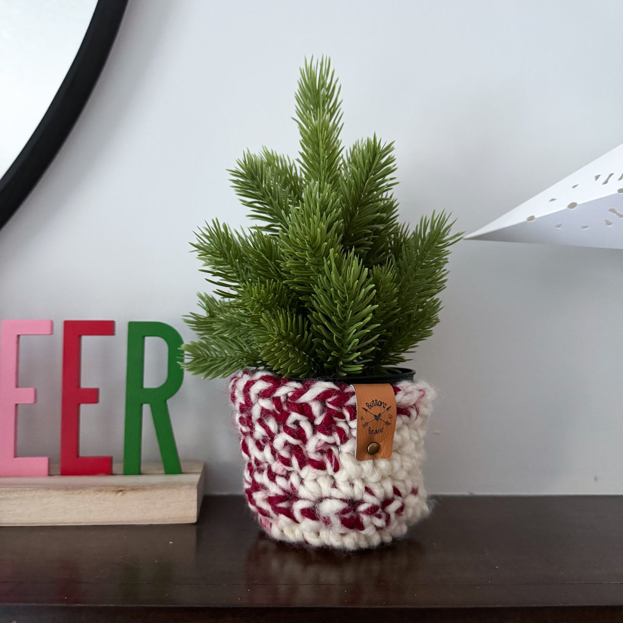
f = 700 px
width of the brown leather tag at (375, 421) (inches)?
0.8 in or so.
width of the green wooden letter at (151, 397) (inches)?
1.2 in or so.
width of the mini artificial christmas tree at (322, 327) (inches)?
5.4 in or so.
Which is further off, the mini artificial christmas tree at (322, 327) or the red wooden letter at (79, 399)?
Looks like the red wooden letter.
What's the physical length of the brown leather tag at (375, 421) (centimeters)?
About 3.9 cm.
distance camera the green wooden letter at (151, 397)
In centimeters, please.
Depth: 43.6 cm.
